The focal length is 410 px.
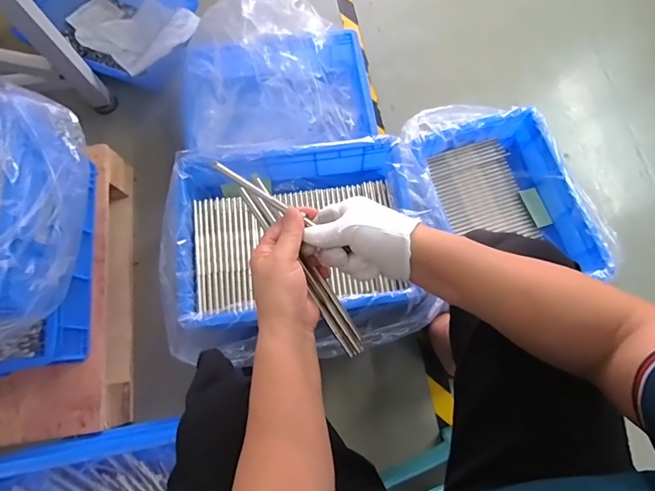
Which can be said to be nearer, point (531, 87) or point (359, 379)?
point (359, 379)

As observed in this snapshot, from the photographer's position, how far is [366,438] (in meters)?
0.80

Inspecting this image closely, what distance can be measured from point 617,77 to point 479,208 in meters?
0.55

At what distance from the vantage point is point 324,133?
897mm

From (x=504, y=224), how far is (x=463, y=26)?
23.40 inches

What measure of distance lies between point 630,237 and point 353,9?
0.97m

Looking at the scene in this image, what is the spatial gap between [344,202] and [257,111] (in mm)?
583

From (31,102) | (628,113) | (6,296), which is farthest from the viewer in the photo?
(628,113)

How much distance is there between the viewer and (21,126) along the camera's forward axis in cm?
59.5

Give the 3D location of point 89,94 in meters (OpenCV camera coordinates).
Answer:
(-0.536, -0.342, 0.964)

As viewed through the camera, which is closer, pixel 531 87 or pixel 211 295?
pixel 211 295

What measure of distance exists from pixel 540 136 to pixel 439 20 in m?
0.49

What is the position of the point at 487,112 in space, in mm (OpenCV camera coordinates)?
(357, -294, 884)

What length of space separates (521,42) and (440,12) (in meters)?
0.24

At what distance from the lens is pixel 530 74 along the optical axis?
1.05 m

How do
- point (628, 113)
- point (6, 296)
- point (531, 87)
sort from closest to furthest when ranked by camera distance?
point (6, 296)
point (628, 113)
point (531, 87)

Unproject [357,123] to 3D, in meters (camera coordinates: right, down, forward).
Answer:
(0.071, -0.278, 0.923)

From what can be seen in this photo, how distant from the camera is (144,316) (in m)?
1.08

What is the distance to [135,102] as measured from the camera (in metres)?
1.03

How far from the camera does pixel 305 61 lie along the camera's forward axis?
89.6 centimetres

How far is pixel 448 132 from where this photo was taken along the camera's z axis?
85.5cm

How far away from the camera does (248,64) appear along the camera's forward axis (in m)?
0.75

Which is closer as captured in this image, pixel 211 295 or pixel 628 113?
pixel 211 295
